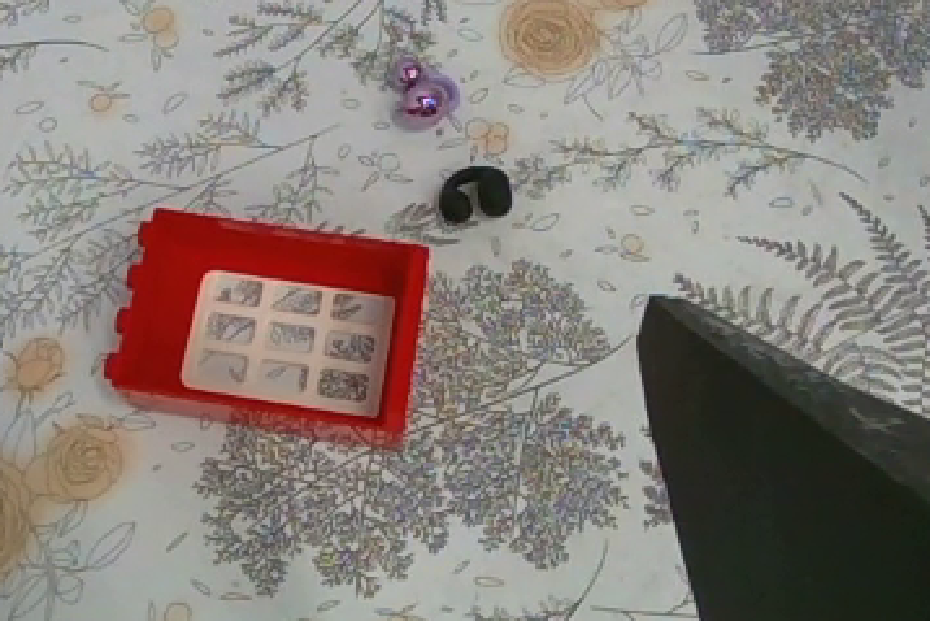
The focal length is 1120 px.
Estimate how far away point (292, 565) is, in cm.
36.9
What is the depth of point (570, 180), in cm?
42.0
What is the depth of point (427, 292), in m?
0.41
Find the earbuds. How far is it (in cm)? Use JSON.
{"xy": [422, 89], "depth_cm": 42.3}
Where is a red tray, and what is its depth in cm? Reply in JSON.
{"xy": [133, 328], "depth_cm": 37.8}
